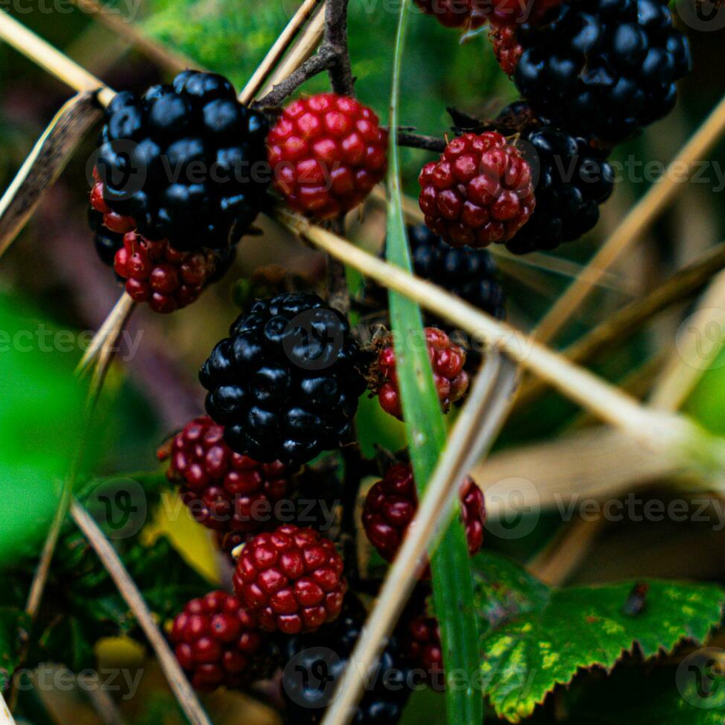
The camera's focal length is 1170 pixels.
Roughly how long would you say the unripe red blackberry at (224,481) is?
1.6cm.
Judging by the image, how wide do you think the ripe black blackberry at (186,161) is?
1.9cm.
How far does the unripe red blackberry at (224,481) lie from the point of view of this shot?
13.8cm.
